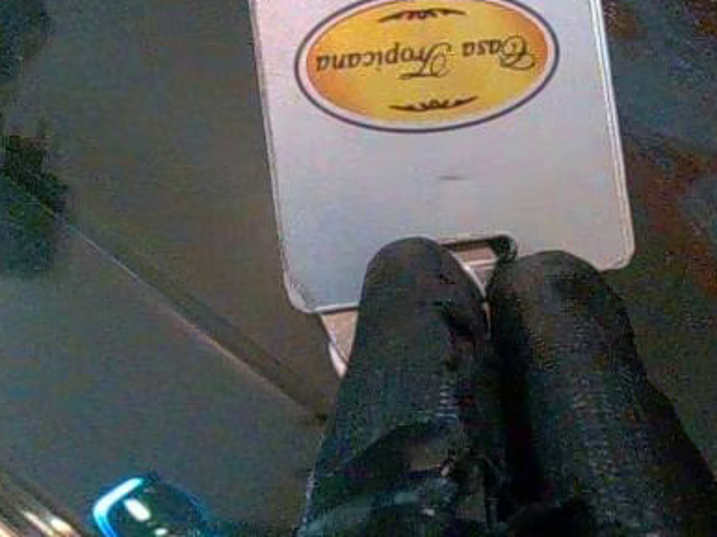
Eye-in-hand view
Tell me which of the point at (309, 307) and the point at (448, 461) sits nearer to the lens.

the point at (448, 461)

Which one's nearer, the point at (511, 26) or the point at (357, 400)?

the point at (357, 400)

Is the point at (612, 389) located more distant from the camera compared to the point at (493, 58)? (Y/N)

N

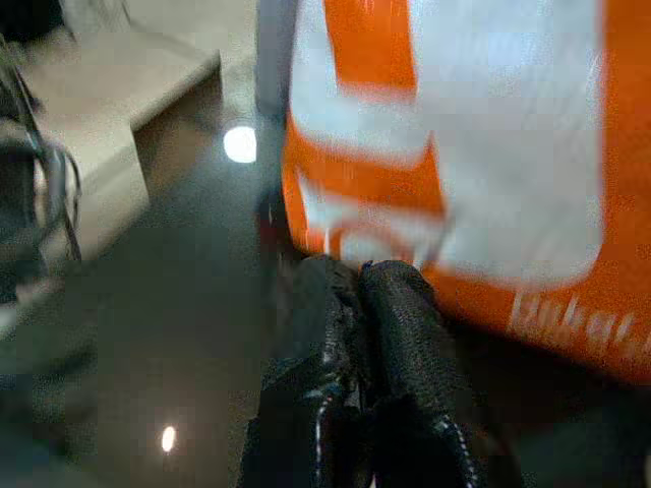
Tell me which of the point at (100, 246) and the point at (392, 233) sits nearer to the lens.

the point at (392, 233)

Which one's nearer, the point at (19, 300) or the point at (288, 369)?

the point at (288, 369)

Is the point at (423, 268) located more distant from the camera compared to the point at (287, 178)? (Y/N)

N

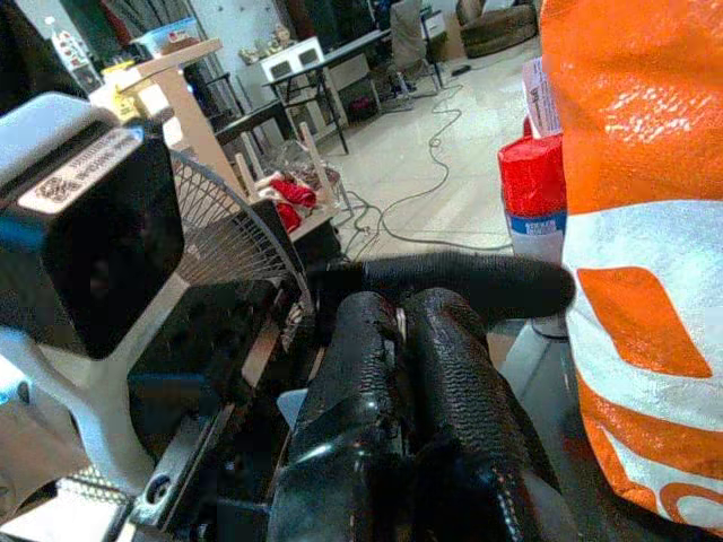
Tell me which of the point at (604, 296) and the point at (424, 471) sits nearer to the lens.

the point at (424, 471)

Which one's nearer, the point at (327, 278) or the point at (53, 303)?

the point at (53, 303)

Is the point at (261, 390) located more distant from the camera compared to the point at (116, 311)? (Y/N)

Y

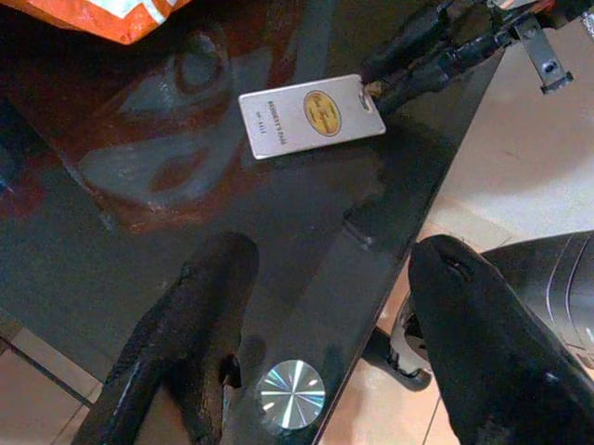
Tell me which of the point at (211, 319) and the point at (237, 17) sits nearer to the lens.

the point at (211, 319)

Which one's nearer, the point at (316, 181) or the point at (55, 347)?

the point at (55, 347)

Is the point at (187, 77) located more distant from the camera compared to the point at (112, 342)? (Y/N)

Y

